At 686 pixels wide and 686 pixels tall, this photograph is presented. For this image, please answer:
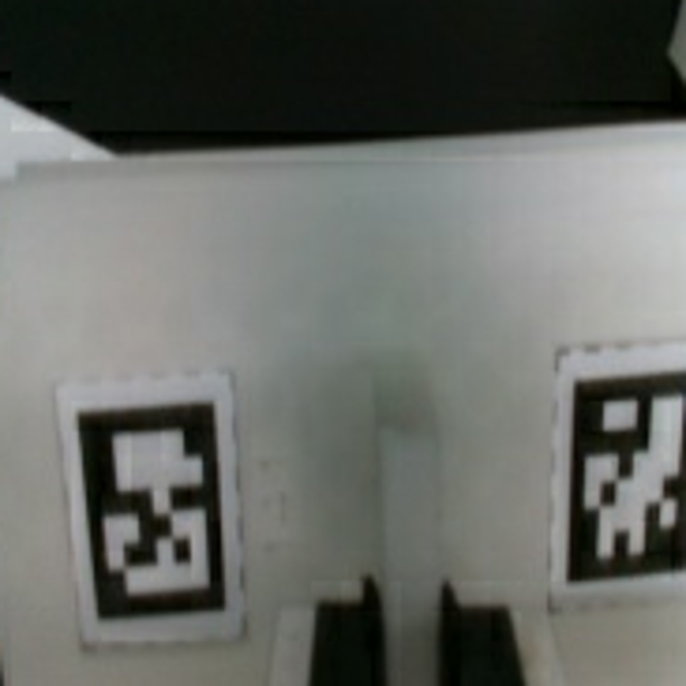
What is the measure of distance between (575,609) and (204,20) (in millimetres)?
130

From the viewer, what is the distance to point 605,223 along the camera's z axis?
4.10 inches

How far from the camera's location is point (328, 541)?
0.12 metres

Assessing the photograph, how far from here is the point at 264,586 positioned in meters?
0.12

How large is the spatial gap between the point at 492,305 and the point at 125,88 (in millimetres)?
123

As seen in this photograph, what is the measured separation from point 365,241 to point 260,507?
35 mm

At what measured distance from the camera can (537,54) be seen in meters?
0.15

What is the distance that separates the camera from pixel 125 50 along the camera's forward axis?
0.18 meters

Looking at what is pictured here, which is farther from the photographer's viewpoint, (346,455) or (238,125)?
(238,125)

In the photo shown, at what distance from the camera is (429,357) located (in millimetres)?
109

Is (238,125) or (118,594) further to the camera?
(238,125)

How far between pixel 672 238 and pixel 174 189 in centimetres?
8.9

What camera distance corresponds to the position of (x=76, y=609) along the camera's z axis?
0.390ft

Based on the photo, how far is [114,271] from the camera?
108 millimetres

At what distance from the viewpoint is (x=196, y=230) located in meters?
0.11

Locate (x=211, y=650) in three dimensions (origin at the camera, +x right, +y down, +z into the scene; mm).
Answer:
(-26, 34, 119)

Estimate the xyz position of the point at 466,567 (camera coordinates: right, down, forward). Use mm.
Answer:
(24, 25, 115)

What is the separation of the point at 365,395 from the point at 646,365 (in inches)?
2.07

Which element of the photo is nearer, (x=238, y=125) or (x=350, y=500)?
(x=350, y=500)

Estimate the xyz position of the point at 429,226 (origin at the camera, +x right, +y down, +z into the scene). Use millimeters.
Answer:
(15, -12, 105)

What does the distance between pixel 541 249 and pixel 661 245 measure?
0.02 metres
